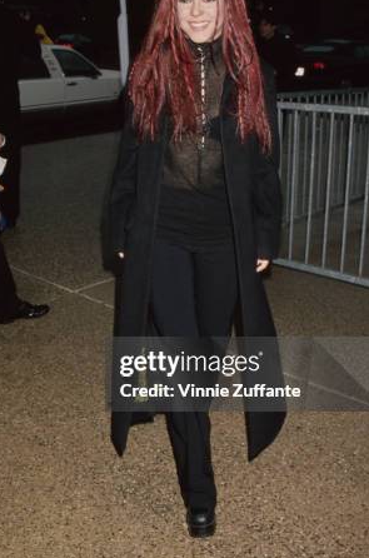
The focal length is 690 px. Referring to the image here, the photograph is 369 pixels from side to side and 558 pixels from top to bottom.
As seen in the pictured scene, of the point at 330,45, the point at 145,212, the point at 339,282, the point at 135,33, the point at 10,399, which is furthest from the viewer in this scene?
the point at 135,33

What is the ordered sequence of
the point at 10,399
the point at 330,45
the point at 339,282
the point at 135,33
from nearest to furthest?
the point at 10,399, the point at 339,282, the point at 330,45, the point at 135,33

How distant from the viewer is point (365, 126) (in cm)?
1000

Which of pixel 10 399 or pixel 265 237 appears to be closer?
pixel 265 237

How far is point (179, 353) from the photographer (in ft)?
8.76

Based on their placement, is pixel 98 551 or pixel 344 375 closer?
pixel 98 551

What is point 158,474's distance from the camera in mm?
3121

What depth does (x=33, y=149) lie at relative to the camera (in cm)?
1077

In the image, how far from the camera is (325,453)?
10.7 feet

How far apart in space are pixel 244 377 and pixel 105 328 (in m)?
1.87

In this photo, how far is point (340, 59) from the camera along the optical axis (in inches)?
722

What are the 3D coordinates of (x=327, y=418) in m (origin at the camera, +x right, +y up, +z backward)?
(0.73, -0.71, -3.56)

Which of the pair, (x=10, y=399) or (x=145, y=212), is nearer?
(x=145, y=212)

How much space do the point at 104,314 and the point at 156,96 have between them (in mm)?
2486

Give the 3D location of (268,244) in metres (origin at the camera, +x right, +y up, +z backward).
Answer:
(0.33, 0.14, -2.70)

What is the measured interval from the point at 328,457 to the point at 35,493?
4.37ft

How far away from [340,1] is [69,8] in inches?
1092

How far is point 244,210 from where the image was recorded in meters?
2.53

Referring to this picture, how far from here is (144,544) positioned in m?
2.69

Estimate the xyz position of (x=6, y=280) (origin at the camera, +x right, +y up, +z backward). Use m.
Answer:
(-1.16, -0.01, -4.48)

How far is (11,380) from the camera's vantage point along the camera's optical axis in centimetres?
388

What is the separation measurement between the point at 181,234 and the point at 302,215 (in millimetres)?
4618

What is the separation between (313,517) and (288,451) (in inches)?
18.2
